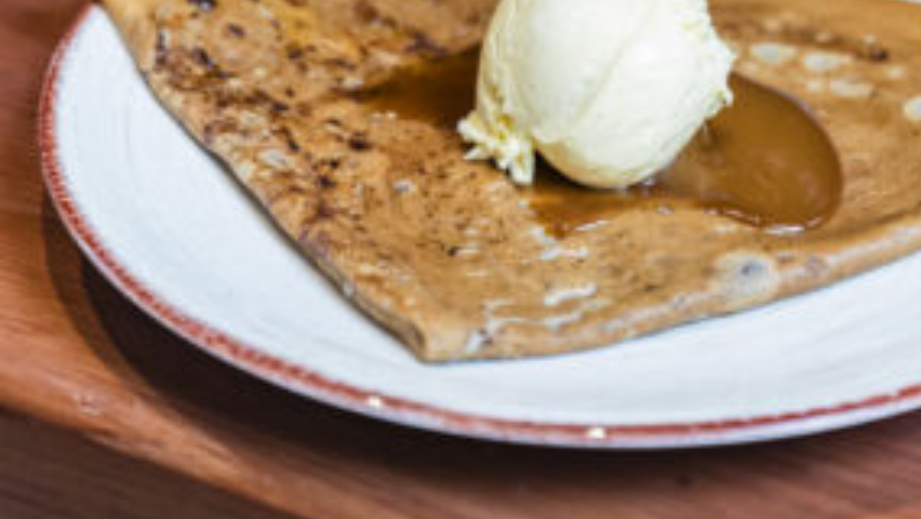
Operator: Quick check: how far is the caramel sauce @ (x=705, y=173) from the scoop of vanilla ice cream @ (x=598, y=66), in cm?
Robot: 3.7 cm.
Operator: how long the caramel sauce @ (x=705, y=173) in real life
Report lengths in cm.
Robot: 11.4 cm.
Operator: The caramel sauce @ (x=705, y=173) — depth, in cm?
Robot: 86.4 cm.
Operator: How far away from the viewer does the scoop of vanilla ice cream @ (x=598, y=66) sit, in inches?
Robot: 33.6 in.
